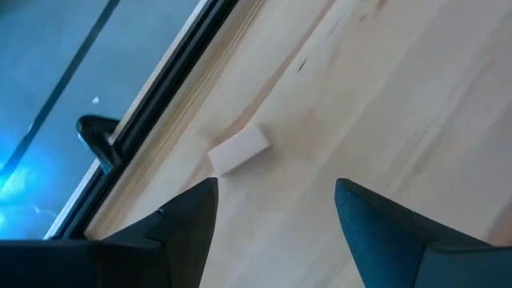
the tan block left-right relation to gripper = left
